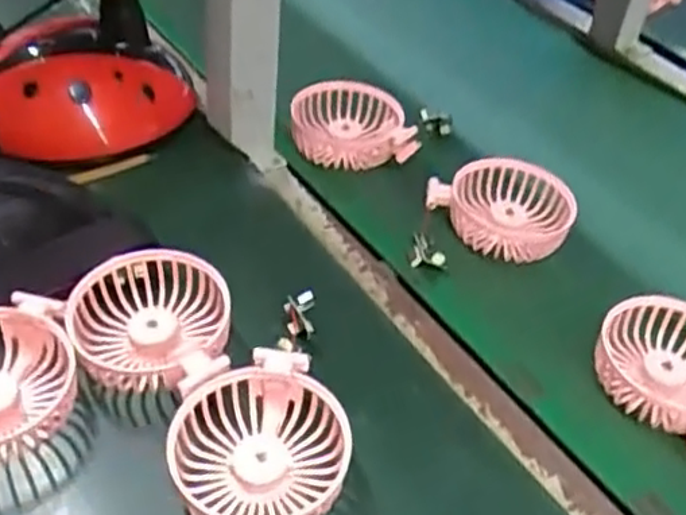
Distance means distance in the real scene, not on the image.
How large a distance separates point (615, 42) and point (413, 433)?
1.739 ft

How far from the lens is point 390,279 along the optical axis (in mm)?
551

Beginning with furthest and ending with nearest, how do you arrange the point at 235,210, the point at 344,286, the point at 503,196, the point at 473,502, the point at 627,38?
the point at 627,38 → the point at 503,196 → the point at 235,210 → the point at 344,286 → the point at 473,502

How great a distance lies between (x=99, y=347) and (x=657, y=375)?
33.4cm

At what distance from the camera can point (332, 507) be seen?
1.319 feet

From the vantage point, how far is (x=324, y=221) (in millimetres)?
569

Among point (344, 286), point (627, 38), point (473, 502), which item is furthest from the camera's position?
point (627, 38)

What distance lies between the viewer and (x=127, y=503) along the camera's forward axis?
0.412 metres

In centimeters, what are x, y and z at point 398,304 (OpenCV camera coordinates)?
(3.7, 3.1, 52.8)

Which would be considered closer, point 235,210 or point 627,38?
point 235,210

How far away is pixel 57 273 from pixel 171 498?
153 mm

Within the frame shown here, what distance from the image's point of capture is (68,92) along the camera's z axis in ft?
1.926

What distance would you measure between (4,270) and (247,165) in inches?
7.32

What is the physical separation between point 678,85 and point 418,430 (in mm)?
528

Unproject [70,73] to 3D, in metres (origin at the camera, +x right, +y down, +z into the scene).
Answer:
(-0.196, -0.133, 0.584)

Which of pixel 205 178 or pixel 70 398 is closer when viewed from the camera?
pixel 70 398

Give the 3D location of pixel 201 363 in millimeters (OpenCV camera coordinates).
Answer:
(-75, 56, 430)

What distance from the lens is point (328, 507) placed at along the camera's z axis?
1.314 ft

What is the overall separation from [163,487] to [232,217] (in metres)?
0.191

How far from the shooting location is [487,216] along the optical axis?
58.3 centimetres

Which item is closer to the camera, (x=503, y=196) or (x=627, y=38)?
(x=503, y=196)

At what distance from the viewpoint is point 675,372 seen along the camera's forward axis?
487mm

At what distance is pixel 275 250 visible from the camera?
0.518 m
